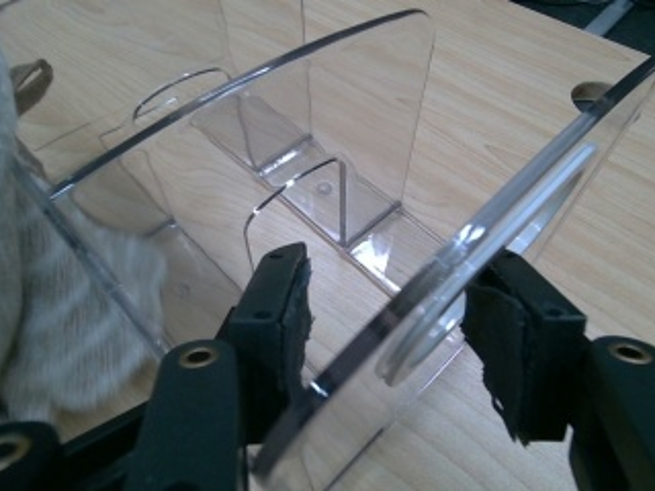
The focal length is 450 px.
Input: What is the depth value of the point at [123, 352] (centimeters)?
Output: 21.2 cm
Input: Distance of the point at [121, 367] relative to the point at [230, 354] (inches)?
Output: 6.5 in
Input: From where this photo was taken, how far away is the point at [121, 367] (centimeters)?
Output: 20.9 cm
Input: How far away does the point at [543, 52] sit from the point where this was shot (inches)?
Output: 13.9 in
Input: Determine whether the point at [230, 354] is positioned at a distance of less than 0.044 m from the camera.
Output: nope
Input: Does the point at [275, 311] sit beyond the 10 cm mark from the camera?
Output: nope
